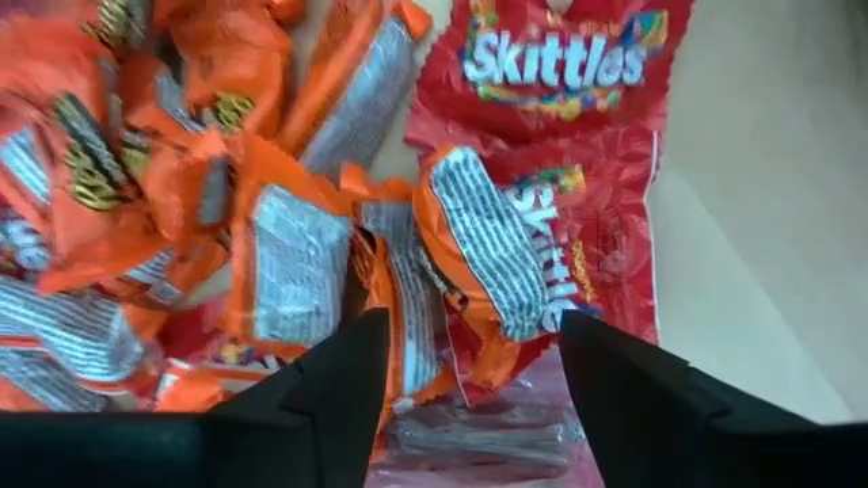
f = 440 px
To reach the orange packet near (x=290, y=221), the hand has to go left.
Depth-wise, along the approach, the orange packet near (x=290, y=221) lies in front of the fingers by 1.6 centimetres.
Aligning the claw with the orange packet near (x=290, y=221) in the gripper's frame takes 4.9 centimetres left and 2.1 centimetres up.
